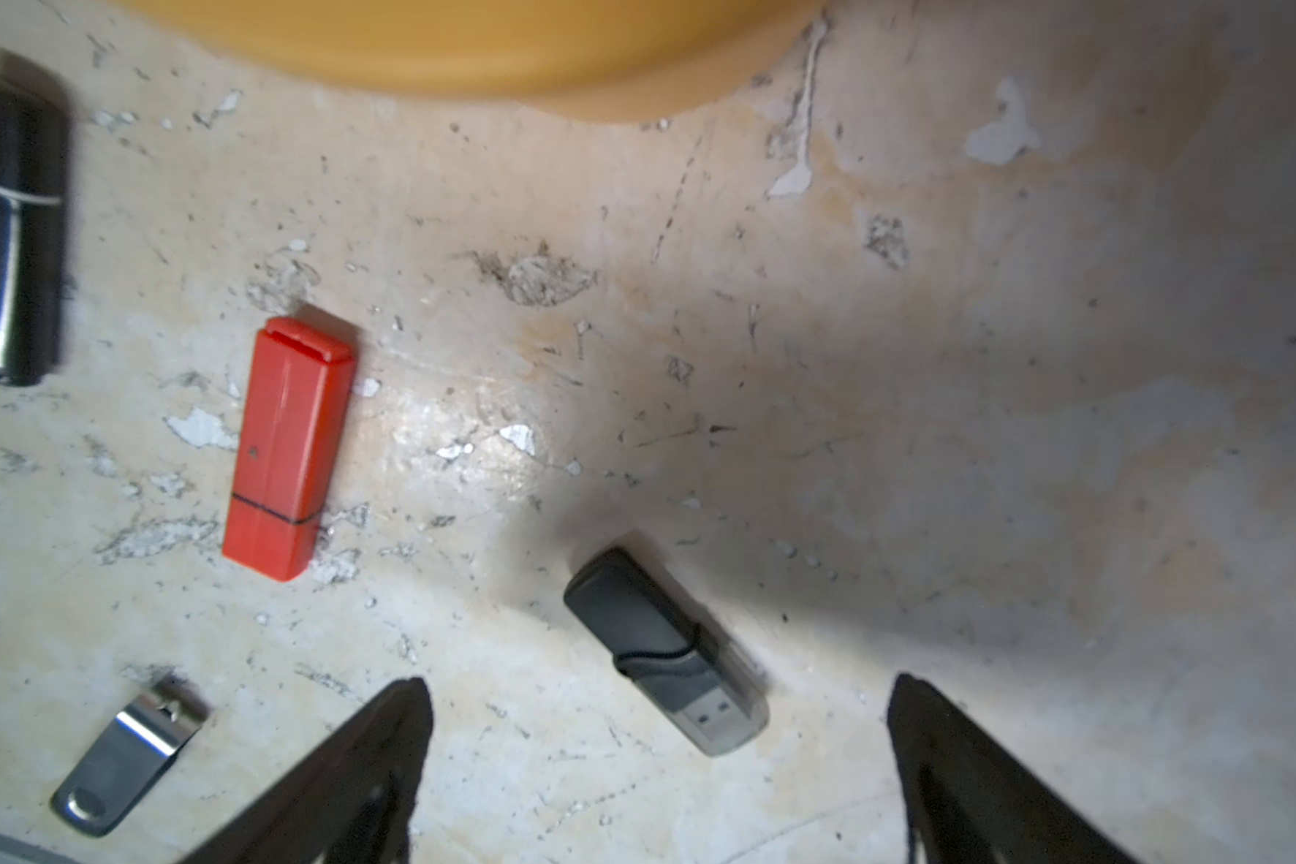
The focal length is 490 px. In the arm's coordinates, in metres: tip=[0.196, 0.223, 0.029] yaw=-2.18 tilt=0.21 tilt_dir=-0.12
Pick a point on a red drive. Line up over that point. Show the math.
Red drive: at (289, 448)
Going straight down, the gripper lands at: (645, 657)
Offset right in the image: about -0.074 m
Offset up in the image: about 0.043 m
Image right, in the arm's axes = (cos(yaw), sin(yaw)) = (cos(-2.18), sin(-2.18)) = (-0.572, -0.820)
Image up, in the arm's axes = (-sin(yaw), cos(yaw)) = (0.820, -0.572)
Move = offset right * image right + offset up * image up = -0.074 * (-0.572, -0.820) + 0.043 * (0.820, -0.572) = (0.078, 0.036) m
New position = tip + move = (0.196, 0.223) + (0.078, 0.036) = (0.274, 0.259) m
Length of the move = sqrt(0.078^2 + 0.036^2) = 0.086 m
Lined up already (within 0.02 m)? 0.086 >= 0.02, so no
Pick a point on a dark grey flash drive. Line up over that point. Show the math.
Dark grey flash drive: at (655, 645)
Going straight down, the gripper lands at: (645, 657)
Offset right in the image: about 0.002 m
Offset up in the image: about 0.003 m
Image right, in the arm's axes = (cos(yaw), sin(yaw)) = (cos(-2.18), sin(-2.18)) = (-0.572, -0.820)
Image up, in the arm's axes = (-sin(yaw), cos(yaw)) = (0.820, -0.572)
Move = offset right * image right + offset up * image up = 0.002 * (-0.572, -0.820) + 0.003 * (0.820, -0.572) = (0.001, -0.003) m
New position = tip + move = (0.196, 0.223) + (0.001, -0.003) = (0.197, 0.220) m
Length of the move = sqrt(0.001^2 + (-0.003)^2) = 0.003 m
Lined up already (within 0.02 m)? 0.003 < 0.02, so yes
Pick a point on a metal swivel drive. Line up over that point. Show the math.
Metal swivel drive: at (127, 759)
Going straight down, the gripper lands at: (645, 657)
Offset right in the image: about -0.139 m
Offset up in the image: about -0.041 m
Image right, in the arm's axes = (cos(yaw), sin(yaw)) = (cos(-2.18), sin(-2.18)) = (-0.572, -0.820)
Image up, in the arm's axes = (-sin(yaw), cos(yaw)) = (0.820, -0.572)
Move = offset right * image right + offset up * image up = -0.139 * (-0.572, -0.820) + (-0.041) * (0.820, -0.572) = (0.046, 0.137) m
New position = tip + move = (0.196, 0.223) + (0.046, 0.137) = (0.242, 0.360) m
Length of the move = sqrt(0.046^2 + 0.137^2) = 0.145 m
Lined up already (within 0.02 m)? 0.145 >= 0.02, so no
